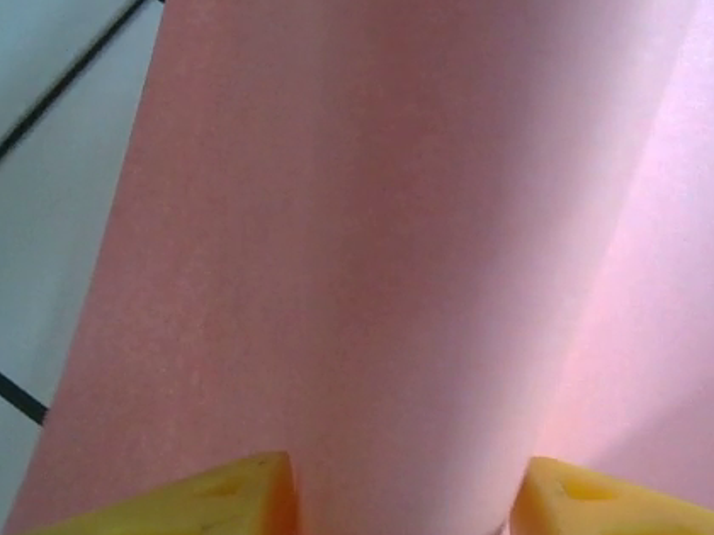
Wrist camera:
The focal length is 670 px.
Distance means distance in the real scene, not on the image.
Measured point to point, the point at column 706, row 95 and the point at column 4, row 488 are 19.4 centimeters apart.
Measured point to point, the point at column 648, row 391 and the point at column 41, row 410 are 14.1 centimeters apart.
Measured point to point, the point at column 14, row 294 and the point at column 38, row 87 are 5.3 centimeters apart.
In camera coordinates, the point at column 41, row 410 has a depth of 15.7 centimeters.
The point at column 38, row 87 is at a depth of 17.2 centimeters.
In camera coordinates, the point at column 706, row 95 has a depth of 17.0 centimeters.
The z-distance from the camera to the point at column 14, row 294 is 16.2 centimeters.
